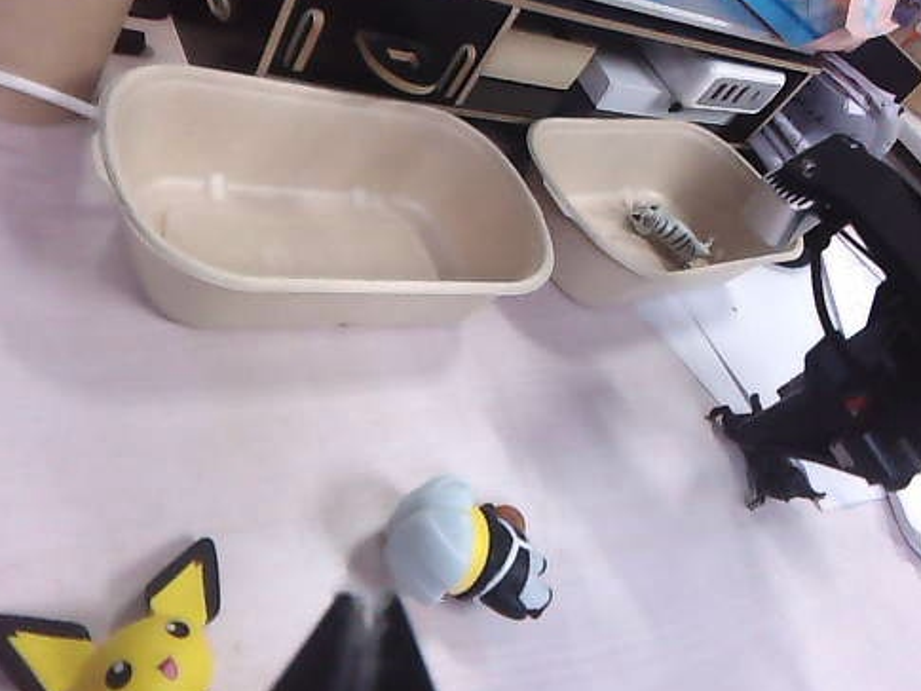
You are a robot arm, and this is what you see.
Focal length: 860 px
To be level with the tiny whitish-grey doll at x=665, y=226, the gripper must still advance 15.4 inches.
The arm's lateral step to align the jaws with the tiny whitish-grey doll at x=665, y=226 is 5.0 inches right.
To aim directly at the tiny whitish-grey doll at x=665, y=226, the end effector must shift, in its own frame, down.
